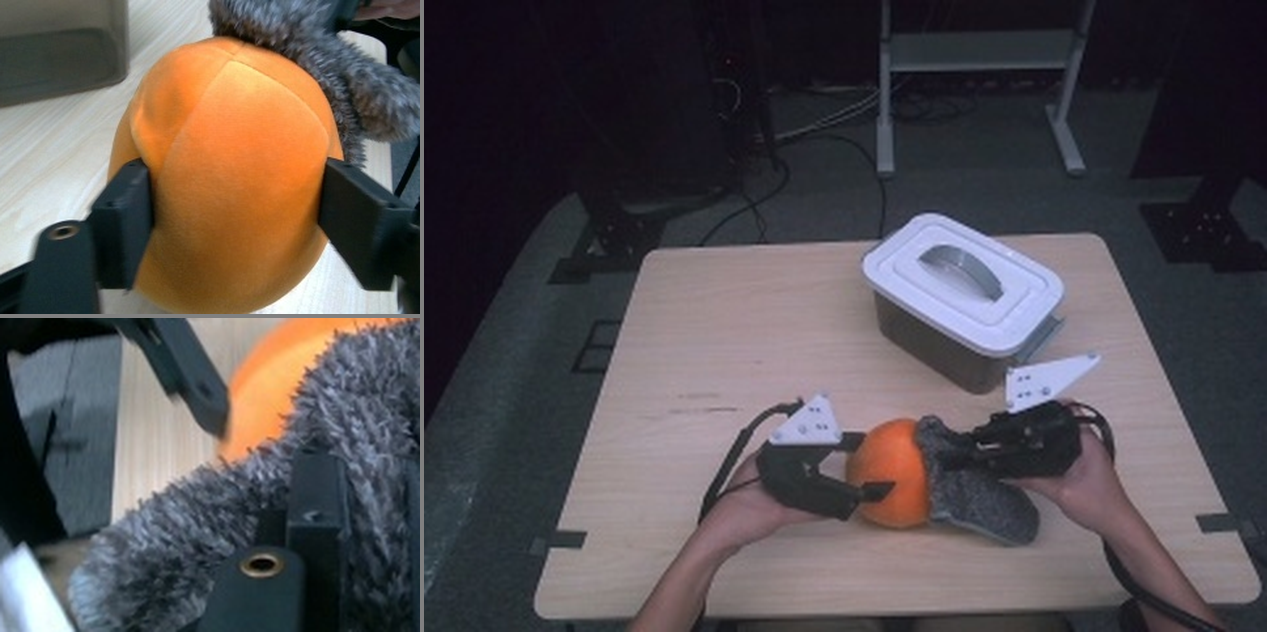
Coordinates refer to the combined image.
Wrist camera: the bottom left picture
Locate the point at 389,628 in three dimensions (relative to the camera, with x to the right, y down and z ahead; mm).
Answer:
(30, 26, 86)

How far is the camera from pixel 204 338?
39.1 centimetres

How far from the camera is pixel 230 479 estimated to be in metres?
0.10

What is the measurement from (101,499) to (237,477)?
1247 millimetres

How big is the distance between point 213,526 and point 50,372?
1.78 metres

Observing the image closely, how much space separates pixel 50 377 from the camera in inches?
68.92

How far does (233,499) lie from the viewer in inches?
3.90

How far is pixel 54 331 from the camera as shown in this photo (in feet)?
4.86

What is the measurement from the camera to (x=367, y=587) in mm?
86

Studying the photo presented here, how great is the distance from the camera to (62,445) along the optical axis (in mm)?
1510

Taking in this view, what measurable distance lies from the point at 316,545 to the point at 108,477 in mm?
1315

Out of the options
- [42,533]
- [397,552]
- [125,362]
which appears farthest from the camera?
[42,533]

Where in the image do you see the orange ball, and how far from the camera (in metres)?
(269, 379), 0.142 metres

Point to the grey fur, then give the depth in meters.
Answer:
(409, 430), 0.093 meters

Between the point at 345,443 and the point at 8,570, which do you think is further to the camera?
the point at 8,570

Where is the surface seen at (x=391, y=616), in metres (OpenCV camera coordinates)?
(0.030, 0.024, 0.085)

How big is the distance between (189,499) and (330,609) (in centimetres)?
3.6

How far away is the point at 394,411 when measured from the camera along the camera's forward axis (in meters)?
0.09
